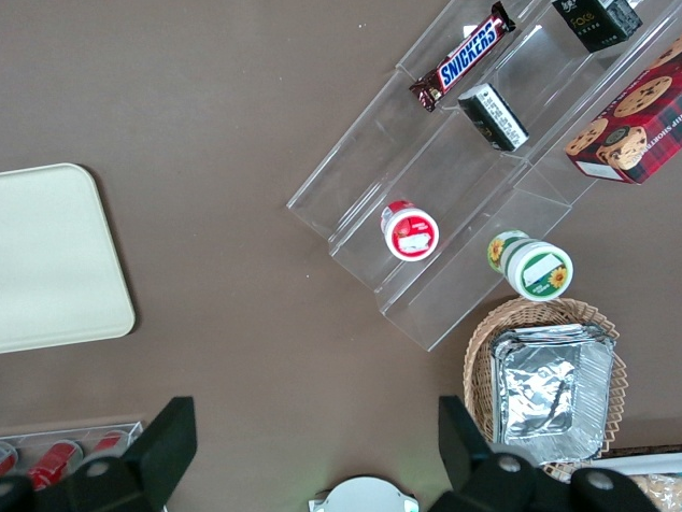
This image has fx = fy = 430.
> what depth is pixel 145,171 at
[millimetres] Leave out the unit.
584
> how far is pixel 571,366 from pixel 478,185 in real life
[millimetres] Leave out the unit.
290
> What is the depth value of pixel 478,185 in millimetres? Leave out the unit.
599
> How much farther than pixel 571,366 is pixel 409,497 from the camera in millimetres? Leave out the unit.
144
> For the log: distance between pixel 471,381 and pixel 535,442 in millimetres? Leave out the unit.
124
> Depth to pixel 535,442, please. [millimetres] Leave out the unit.
636
> Give me the range from the camera to pixel 471,381. [millimetres] Leave out the unit.
654
